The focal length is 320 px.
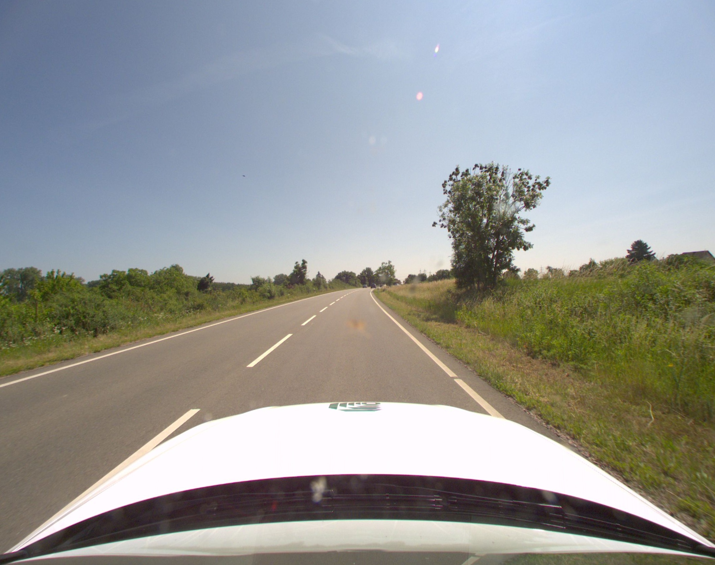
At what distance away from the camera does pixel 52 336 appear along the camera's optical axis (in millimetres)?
8320

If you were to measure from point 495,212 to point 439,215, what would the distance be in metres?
3.72

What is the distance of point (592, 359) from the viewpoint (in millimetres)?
5668

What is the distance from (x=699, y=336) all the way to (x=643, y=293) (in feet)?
11.6

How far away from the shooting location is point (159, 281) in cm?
5829

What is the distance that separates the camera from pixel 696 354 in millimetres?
4850

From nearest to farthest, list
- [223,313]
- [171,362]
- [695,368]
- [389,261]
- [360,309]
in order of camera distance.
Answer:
[695,368] → [171,362] → [223,313] → [360,309] → [389,261]

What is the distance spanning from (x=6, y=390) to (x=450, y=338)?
8.74 m

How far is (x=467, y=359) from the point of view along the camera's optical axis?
6232 mm

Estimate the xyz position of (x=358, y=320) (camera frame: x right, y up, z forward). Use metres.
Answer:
(0.03, -1.57, 13.21)

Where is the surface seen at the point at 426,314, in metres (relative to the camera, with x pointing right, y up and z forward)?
(3.35, -1.56, 15.52)

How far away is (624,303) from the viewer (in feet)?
23.2

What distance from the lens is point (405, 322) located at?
481 inches

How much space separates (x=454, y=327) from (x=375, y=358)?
221 inches

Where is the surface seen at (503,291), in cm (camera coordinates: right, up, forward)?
(649, -40, 1425)

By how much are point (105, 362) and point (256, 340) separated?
10.8ft

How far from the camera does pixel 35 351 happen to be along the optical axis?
301 inches

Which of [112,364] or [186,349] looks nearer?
[112,364]

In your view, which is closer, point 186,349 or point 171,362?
point 171,362

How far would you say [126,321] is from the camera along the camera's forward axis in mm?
12209

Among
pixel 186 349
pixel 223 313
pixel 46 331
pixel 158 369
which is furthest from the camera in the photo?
pixel 223 313

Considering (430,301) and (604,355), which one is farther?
(430,301)

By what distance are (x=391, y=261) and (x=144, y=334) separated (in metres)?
55.6
